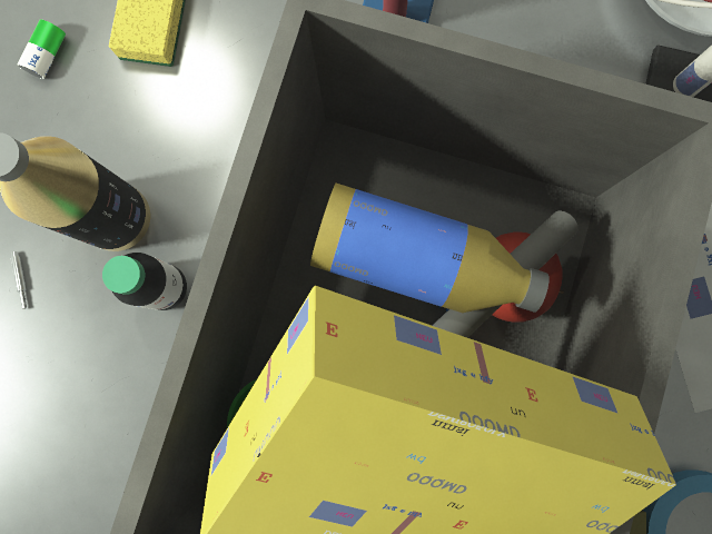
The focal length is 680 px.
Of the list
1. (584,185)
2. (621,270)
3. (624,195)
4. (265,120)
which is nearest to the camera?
(265,120)

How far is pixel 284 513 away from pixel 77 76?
1.683 feet

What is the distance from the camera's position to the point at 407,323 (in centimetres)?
34.9

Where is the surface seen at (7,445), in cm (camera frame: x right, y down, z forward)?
(-32.7, 16.7, 63.7)

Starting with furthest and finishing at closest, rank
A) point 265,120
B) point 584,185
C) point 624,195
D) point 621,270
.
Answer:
point 584,185 > point 624,195 > point 621,270 > point 265,120

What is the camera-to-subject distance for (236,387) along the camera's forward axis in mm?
617

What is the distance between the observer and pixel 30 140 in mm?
494

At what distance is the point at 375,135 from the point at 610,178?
221 mm

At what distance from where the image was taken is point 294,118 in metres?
0.518

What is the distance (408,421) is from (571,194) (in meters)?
0.411

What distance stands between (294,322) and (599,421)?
0.172 meters

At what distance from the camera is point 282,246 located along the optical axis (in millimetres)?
634

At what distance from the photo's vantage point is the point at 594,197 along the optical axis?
652 mm

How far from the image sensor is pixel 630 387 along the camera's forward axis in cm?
43.6

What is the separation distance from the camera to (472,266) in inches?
18.23

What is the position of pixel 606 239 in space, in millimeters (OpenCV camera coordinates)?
(214, -23, 579)

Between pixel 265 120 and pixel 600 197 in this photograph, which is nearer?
pixel 265 120

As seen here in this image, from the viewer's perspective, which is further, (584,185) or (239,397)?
(584,185)

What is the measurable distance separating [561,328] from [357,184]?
237 millimetres

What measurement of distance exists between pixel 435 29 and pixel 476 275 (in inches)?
6.53

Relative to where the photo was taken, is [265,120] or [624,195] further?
[624,195]

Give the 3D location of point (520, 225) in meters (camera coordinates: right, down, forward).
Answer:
(0.157, -0.040, 0.650)

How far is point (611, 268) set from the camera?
54.4 cm
